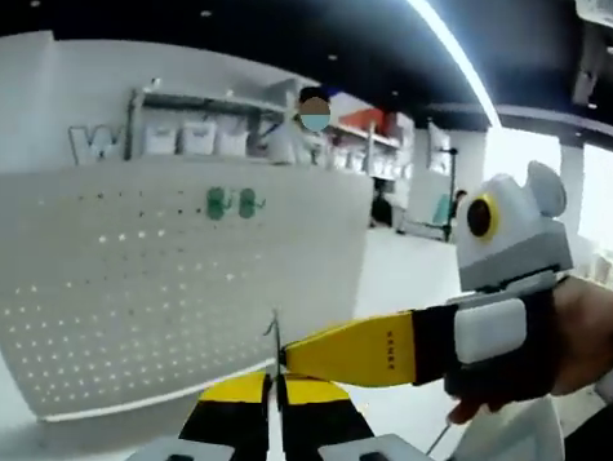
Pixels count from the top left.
**Estimate the true distance between point [247, 18] and the white perforated board at [163, 276]. Measure in centimetres. Format: JSON**
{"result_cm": 279.8}

**How far does point [442, 306] sit from point [220, 358]? Measure in centimetres. Format: JSON**
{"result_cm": 41.7}

**How far away does point [65, 101] sit from the point where this was shot? Measure in centimetres. Format: JSON**
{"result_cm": 160.3}

**Work out how far point [315, 380] is from point [284, 326]. Measure in centimetres. Format: JSON**
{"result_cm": 42.7}

**Point [284, 326] vs the white perforated board at [163, 276]: is the first one farther from the camera? Format: JSON**
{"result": true}

